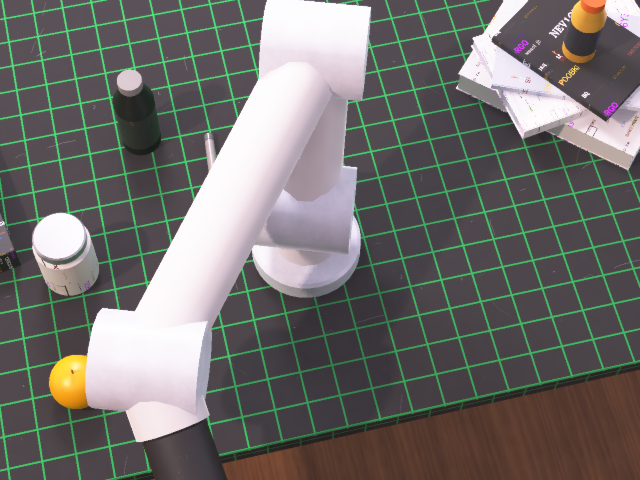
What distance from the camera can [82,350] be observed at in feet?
5.402

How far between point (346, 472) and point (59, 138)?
0.929 metres

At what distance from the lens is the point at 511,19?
177.5 centimetres

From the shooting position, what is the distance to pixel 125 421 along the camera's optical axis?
5.272 feet

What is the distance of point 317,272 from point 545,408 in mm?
962

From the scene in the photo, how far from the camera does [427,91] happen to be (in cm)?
181.3

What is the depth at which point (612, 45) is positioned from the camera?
5.768ft

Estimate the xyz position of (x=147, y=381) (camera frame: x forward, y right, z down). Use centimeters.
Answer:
(135.7, -17.0, 13.9)

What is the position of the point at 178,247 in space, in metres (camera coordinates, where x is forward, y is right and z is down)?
(1.405, -0.144, 0.008)

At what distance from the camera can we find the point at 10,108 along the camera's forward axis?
1.797m

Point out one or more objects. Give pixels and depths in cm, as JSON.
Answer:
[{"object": "jar", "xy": [65, 254], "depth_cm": 159.2}]

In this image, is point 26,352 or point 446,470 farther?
point 446,470

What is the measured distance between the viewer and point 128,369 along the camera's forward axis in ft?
4.451

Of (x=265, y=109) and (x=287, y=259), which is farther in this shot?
(x=287, y=259)

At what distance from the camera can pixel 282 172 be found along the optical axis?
4.705ft

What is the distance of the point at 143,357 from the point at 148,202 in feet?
1.364

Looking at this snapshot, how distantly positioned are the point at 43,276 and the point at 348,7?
0.505m

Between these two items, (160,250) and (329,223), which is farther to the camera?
(160,250)
